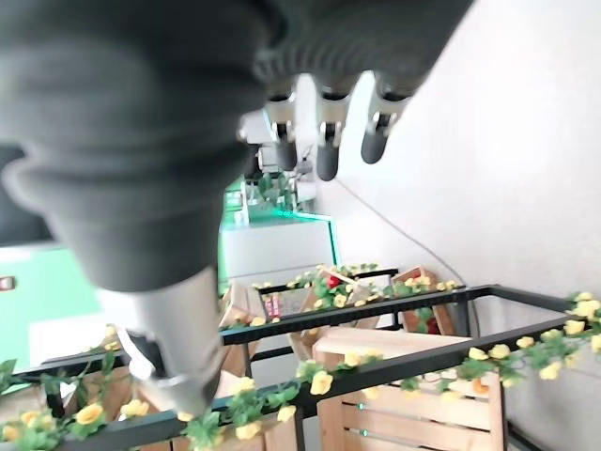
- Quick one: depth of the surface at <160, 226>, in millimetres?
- 61mm
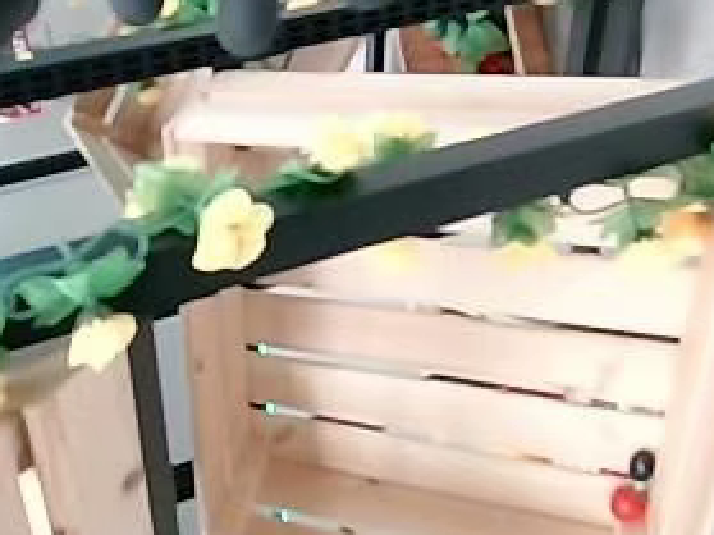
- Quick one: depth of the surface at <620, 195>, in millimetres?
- 522mm
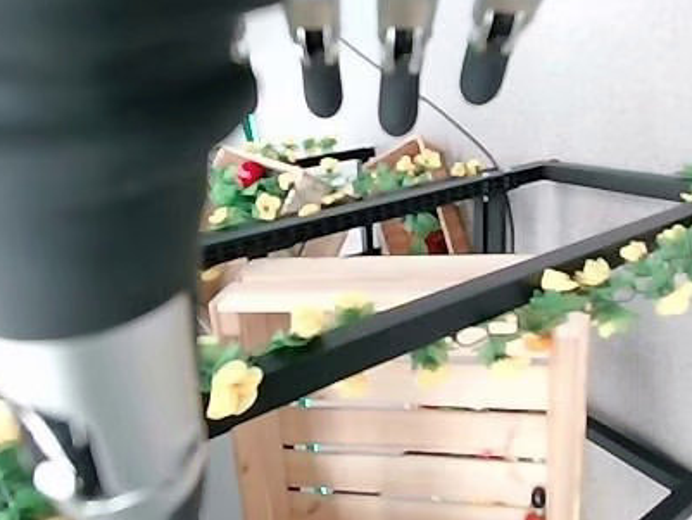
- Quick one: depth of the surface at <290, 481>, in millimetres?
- 883mm
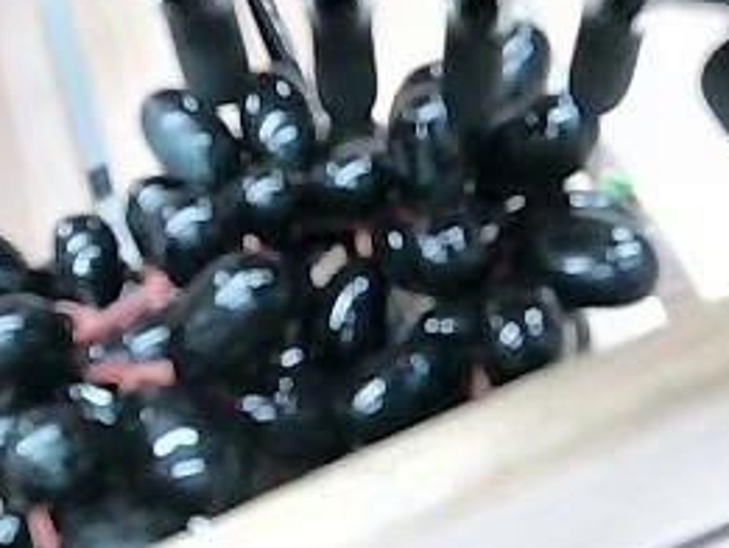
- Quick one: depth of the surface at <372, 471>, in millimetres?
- 114mm
